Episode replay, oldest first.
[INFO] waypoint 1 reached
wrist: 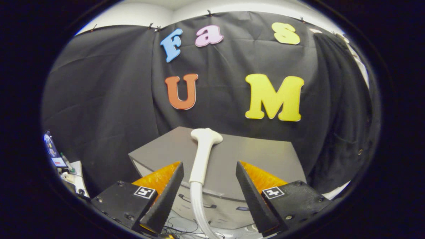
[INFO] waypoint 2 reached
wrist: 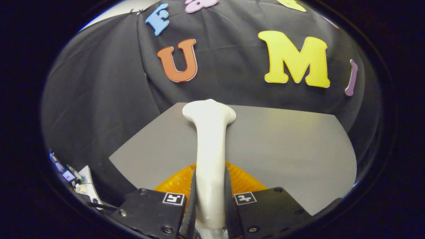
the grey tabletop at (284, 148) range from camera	15.1 centimetres
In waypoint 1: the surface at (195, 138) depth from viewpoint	38.0 centimetres
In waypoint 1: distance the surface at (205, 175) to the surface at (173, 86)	73.8 centimetres
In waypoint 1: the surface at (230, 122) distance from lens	74.8 centimetres
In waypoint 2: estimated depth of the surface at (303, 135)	16.3 centimetres
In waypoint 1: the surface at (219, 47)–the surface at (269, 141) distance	67.6 centimetres
